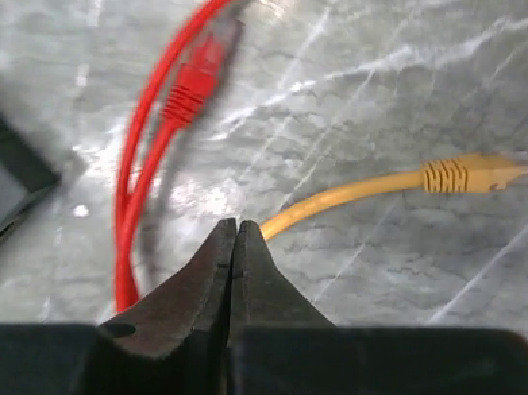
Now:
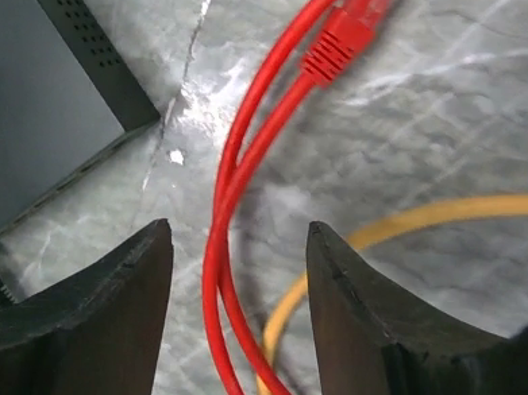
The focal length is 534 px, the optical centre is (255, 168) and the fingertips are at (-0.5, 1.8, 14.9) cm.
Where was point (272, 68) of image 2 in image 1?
[140, 120]
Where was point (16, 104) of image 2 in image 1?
out of view
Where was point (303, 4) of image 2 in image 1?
[156, 66]
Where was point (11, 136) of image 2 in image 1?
out of view
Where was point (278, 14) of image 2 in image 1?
[142, 76]
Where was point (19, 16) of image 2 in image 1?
out of view
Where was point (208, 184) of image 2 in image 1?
[111, 229]
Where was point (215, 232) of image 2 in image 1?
[119, 267]
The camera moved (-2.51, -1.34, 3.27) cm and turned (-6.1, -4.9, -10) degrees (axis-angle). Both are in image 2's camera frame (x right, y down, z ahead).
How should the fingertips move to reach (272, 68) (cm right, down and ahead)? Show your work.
Same point in image 1: (140, 120)
Lens distortion: small
Without the rotation = (140, 120) rotated by (6.1, 4.9, 10) degrees = (200, 48)
Shift in x = 200 - 272 = -72 px
Pixels from centre = 200 - 255 = -55 px
Depth = (focal length * move right - pixels from centre * move ahead) / shift = (534 * (-2.51) - (-55) * 3.27) / (-72) = (-1340.34 - (-179.85)) / (-72) = -1160.49 / (-72) = 16.1 cm
Right of the camera = (x - centre x) * depth / focal length = (272 - 255) * 16.1 / 534 = 0.5 cm
Down from the camera = (y - centre y) * depth / focal length = (68 - 168) * 16.1 / 534 = -3.0 cm
Offset = (right, down, depth) - fingertips = (0.5, -3.0, 16.1) - (-0.5, 1.8, 14.9) = (1.0, -4.8, 1.2) cm
Between the fingers? no
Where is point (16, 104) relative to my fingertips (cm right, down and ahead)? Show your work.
Same point in image 1: out of view, so can't triangulate
Estimated depth ≈ 18.1 cm
Right of the camera = (x - centre x) * depth / focal length = (16 - 255) * 18.1 / 534 = -8.1 cm
Down from the camera = (y - centre y) * depth / focal length = (104 - 168) * 18.1 / 534 = -2.2 cm
Offset = (right, down, depth) - fingertips = (-8.1, -2.2, 18.1) - (-0.5, 1.8, 14.9) = (-7.6, -4.0, 3.2) cm
Between the fingers? no
